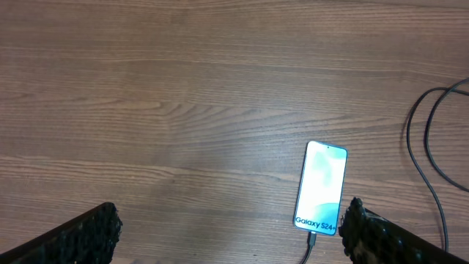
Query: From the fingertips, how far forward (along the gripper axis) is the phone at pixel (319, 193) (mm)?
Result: 267 millimeters
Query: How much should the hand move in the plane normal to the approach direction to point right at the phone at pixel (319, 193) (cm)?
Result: 15.3 centimeters right and 21.5 centimeters down
